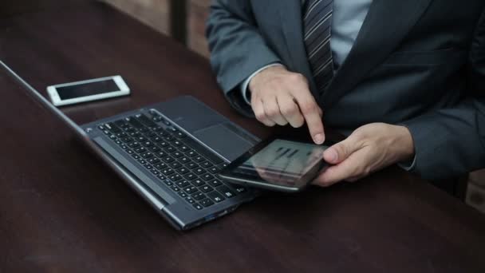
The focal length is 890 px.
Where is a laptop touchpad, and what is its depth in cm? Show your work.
Position in the image: (224, 140)
Endpoints: (195, 131), (249, 148)
Span in pixels = sqrt((249 - 195)^2 + (148 - 131)^2) = 57 px
Actual span: about 8.7 cm
Depth = focal length * actual span / span in pixels = 890 * 8.7 / 57 = 135.8 cm
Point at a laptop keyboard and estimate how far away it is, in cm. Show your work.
Position in the image: (171, 158)
Endpoints: (114, 121), (232, 196)
Span in pixels = sqrt((232 - 114)^2 + (196 - 121)^2) = 140 px
Actual span: about 20.7 cm
Depth = focal length * actual span / span in pixels = 890 * 20.7 / 140 = 131.6 cm
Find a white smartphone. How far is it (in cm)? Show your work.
Position in the image: (88, 90)
Endpoints: (49, 96), (127, 85)
Span in pixels = sqrt((127 - 49)^2 + (96 - 85)^2) = 79 px
Actual span: about 13.3 cm
Depth = focal length * actual span / span in pixels = 890 * 13.3 / 79 = 149.8 cm
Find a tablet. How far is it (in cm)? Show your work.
Position in the image: (277, 165)
Endpoints: (218, 173), (323, 160)
Span in pixels = sqrt((323 - 218)^2 + (173 - 160)^2) = 106 px
Actual span: about 15.0 cm
Depth = focal length * actual span / span in pixels = 890 * 15.0 / 106 = 125.9 cm
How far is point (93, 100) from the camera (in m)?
1.492
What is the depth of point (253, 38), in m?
1.587
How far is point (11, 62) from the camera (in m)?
1.594
